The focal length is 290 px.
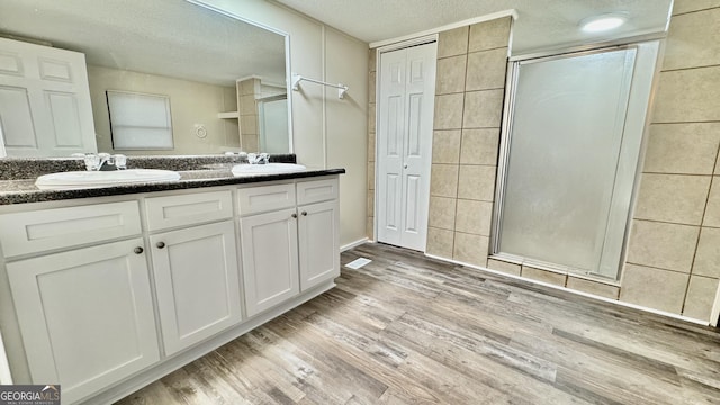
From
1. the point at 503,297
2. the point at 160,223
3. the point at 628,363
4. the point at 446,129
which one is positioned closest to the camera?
the point at 160,223

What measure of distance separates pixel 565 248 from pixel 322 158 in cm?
216

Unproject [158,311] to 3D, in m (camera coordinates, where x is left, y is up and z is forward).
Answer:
(0.86, -0.46, 1.25)

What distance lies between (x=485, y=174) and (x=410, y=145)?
76cm

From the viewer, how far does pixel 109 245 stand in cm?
110

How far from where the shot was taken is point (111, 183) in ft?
3.66

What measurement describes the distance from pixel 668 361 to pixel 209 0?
3194 mm

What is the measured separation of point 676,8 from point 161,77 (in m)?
2.95

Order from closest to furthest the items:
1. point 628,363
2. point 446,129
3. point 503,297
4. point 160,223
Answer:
point 160,223 → point 628,363 → point 503,297 → point 446,129

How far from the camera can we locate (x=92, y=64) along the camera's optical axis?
142 cm

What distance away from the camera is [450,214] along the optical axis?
105 inches

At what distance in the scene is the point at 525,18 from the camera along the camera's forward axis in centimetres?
228

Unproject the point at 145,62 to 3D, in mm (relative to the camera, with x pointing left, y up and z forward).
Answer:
(1168, 763, 1591)

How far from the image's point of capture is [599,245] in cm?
220

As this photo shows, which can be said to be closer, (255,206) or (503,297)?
(255,206)

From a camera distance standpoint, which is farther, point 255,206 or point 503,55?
point 503,55

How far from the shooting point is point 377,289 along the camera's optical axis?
2178 millimetres

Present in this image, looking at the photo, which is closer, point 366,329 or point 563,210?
point 366,329

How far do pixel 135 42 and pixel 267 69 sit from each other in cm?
79

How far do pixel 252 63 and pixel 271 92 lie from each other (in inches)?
8.8

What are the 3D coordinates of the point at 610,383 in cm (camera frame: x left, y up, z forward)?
(-114, -82, 133)

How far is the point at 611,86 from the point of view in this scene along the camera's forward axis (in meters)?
2.04

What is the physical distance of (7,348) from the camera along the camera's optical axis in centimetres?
92
